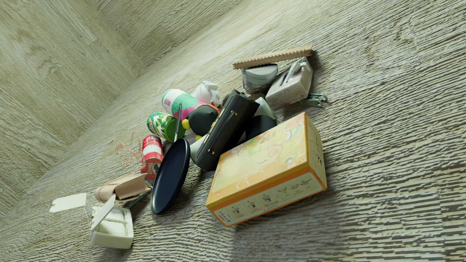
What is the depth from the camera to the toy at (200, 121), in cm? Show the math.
Edge pixels: (187, 129), (213, 104)
Physical size across the view ≈ 10.6 cm
Size in pixels = √((213 - 187)² + (129 - 104)²) = 36 px
Focal length ≈ 330 px
Distance from the camera = focal length · physical size / size in pixels = 330 · 10.6 / 36 = 97.2 cm
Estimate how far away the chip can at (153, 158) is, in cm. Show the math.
Edge pixels: (153, 135), (150, 180)
Physical size across the view ≈ 14.9 cm
Size in pixels = √((153 - 150)² + (180 - 135)²) = 45 px
Distance from the camera = focal length · physical size / size in pixels = 330 · 14.9 / 45 = 109.3 cm
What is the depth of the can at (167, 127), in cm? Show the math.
Edge pixels: (148, 117), (184, 134)
Physical size across the view ≈ 14.0 cm
Size in pixels = √((184 - 148)² + (134 - 117)²) = 40 px
Distance from the camera = focal length · physical size / size in pixels = 330 · 14.0 / 40 = 115.5 cm
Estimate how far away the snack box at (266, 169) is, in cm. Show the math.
Edge pixels: (205, 205), (322, 146)
Physical size across the view ≈ 22.9 cm
Size in pixels = √((322 - 205)² + (205 - 146)²) = 131 px
Distance from the camera = focal length · physical size / size in pixels = 330 · 22.9 / 131 = 57.7 cm
